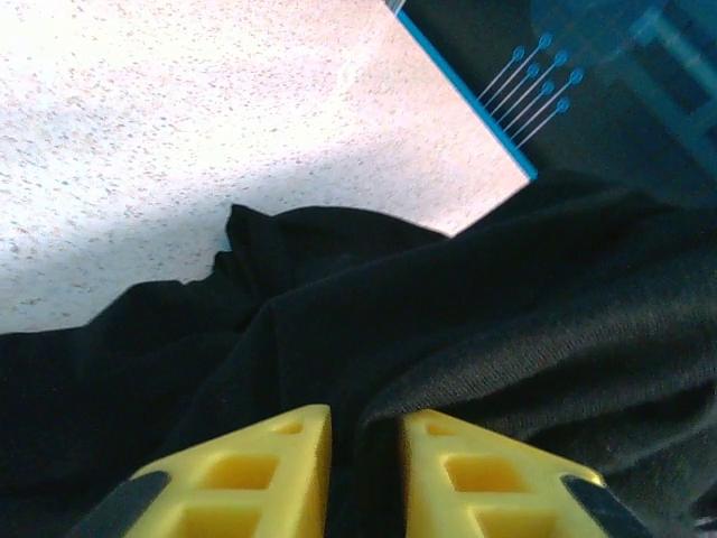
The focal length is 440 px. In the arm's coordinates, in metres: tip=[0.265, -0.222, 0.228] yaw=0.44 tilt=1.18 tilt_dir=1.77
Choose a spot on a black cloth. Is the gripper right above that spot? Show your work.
Black cloth: at (553, 325)
Where the gripper would land: (364, 428)
Offset right in the image ≈ 0.021 m
Offset up in the image ≈ 0.013 m
Image right, in the arm's axes = (cos(yaw), sin(yaw)) = (cos(0.44), sin(0.44)) = (0.905, 0.426)
Image up, in the arm's axes = (-sin(yaw), cos(yaw)) = (-0.426, 0.905)
Move = offset right * image right + offset up * image up = 0.021 * (0.905, 0.426) + 0.013 * (-0.426, 0.905) = (0.013, 0.021) m
Target = tip + move = (0.265, -0.222) + (0.013, 0.021) = (0.278, -0.201) m
Distance to move = sqrt(0.013^2 + 0.021^2) = 0.025 m
Lined up (within 0.02 m)? 0.025 >= 0.02, so no
